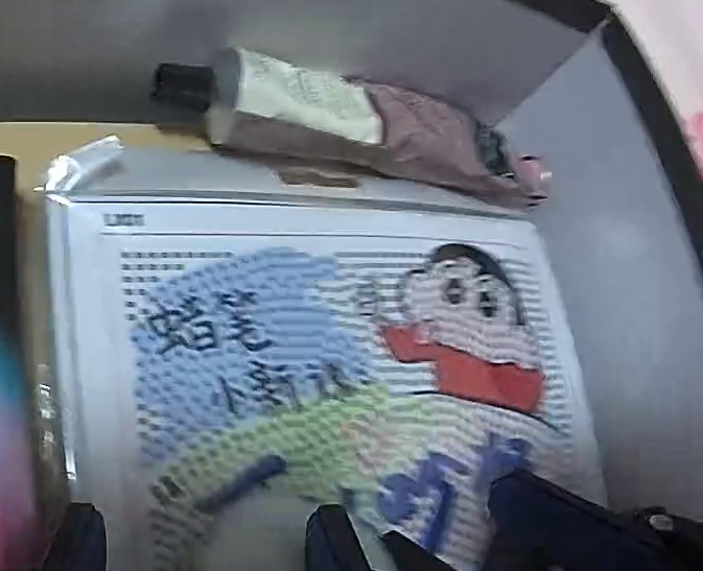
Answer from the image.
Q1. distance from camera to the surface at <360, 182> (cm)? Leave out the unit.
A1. 20.7

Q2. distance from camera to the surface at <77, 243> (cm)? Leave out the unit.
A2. 15.5

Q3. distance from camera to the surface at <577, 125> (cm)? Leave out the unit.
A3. 22.2

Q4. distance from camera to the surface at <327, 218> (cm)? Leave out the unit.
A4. 19.4

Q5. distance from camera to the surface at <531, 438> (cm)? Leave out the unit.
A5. 19.9

